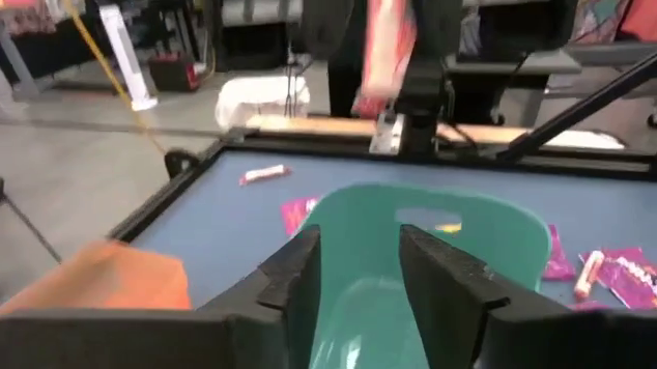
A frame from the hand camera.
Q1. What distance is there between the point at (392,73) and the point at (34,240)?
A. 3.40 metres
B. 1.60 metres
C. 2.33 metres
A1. C. 2.33 metres

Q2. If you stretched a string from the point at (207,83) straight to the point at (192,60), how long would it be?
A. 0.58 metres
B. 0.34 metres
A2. B. 0.34 metres

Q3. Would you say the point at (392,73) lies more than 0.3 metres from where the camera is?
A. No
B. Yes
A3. A. No

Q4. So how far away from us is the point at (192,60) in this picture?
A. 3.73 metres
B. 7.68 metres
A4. A. 3.73 metres

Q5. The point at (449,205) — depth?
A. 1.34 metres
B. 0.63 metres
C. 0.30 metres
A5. C. 0.30 metres

